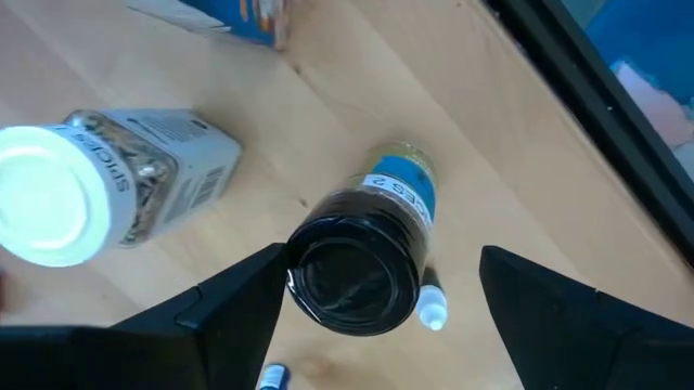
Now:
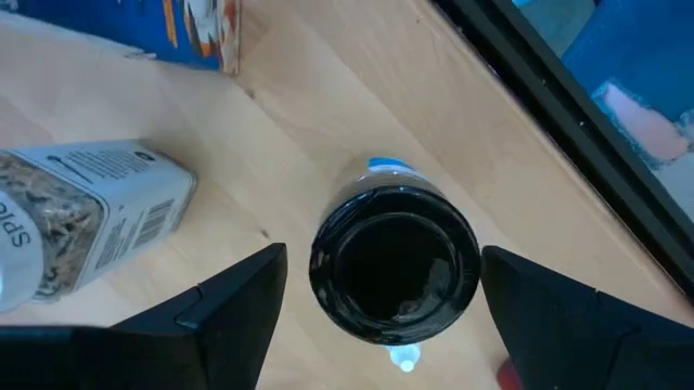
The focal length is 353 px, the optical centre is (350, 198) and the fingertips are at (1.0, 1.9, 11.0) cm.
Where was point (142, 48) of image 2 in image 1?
[222, 21]
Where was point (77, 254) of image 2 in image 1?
[155, 205]
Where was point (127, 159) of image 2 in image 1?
[186, 126]
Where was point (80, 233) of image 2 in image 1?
[160, 187]
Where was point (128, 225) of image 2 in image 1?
[192, 185]
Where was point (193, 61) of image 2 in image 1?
[254, 35]
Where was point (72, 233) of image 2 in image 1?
[154, 186]
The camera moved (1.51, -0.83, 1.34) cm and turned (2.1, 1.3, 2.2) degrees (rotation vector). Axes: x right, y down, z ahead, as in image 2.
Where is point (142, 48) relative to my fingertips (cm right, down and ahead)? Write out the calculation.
In image 1: (222, 21)
Lens distortion: small
Without the rotation = (222, 21) rotated by (-2.1, -1.3, -2.2) degrees = (209, 41)
Parallax in x = 209 - 142 = 67 px
Pixels from centre = 209 - 350 = -141 px
Depth = (focal length * move right - pixels from centre * move ahead) / parallax = (353 * 1.51 - (-141) * 1.34) / 67 = (533.03 - (-188.94)) / 67 = 721.97 / 67 = 10.8 cm
Right of the camera = (x - centre x) * depth / focal length = (142 - 350) * 10.8 / 353 = -6.4 cm
Down from the camera = (y - centre y) * depth / focal length = (48 - 198) * 10.8 / 353 = -4.6 cm
From the fingertips = (right, down, depth) - fingertips = (-6.4, -4.6, 10.8) - (1.0, 1.9, 11.0) = (-7.4, -6.5, -0.2) cm
Between the fingers? no
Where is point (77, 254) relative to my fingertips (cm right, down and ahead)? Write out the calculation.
In image 1: (155, 205)
Lens distortion: small
Without the rotation = (155, 205) rotated by (-2.1, -1.3, -2.2) degrees = (145, 226)
Parallax in x = 145 - 77 = 68 px
Pixels from centre = 145 - 350 = -205 px
Depth = (focal length * move right - pixels from centre * move ahead) / parallax = (353 * 1.51 - (-205) * 1.34) / 68 = (533.03 - (-274.7)) / 68 = 807.73 / 68 = 11.9 cm
Right of the camera = (x - centre x) * depth / focal length = (77 - 350) * 11.9 / 353 = -9.2 cm
Down from the camera = (y - centre y) * depth / focal length = (254 - 198) * 11.9 / 353 = 1.9 cm
From the fingertips = (right, down, depth) - fingertips = (-9.2, 1.9, 11.9) - (1.0, 1.9, 11.0) = (-10.2, 0.0, 0.9) cm
Between the fingers? no
